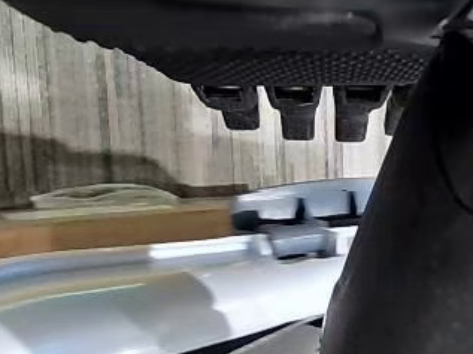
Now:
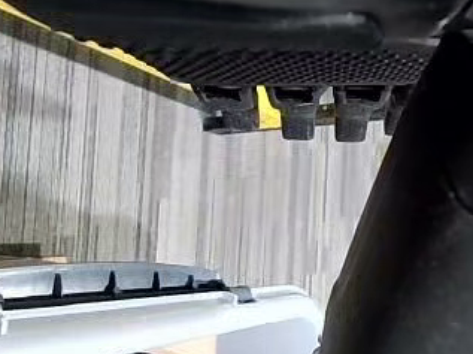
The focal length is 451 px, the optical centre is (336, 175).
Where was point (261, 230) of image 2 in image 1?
hidden
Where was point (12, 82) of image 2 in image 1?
hidden
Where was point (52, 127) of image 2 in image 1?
hidden
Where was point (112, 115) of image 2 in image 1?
hidden
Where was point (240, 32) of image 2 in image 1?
on the gripper
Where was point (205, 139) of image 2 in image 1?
hidden
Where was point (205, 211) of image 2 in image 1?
hidden
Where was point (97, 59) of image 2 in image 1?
out of view
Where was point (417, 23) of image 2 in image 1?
on the gripper
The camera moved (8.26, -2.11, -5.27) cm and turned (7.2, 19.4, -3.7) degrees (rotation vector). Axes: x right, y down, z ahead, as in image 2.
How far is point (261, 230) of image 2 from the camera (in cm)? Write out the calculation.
In image 1: hidden, so can't triangulate
Depth ≈ 103.8 cm
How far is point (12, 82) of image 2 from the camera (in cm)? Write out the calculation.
In image 1: hidden, so can't triangulate
Depth ≈ 58.7 cm
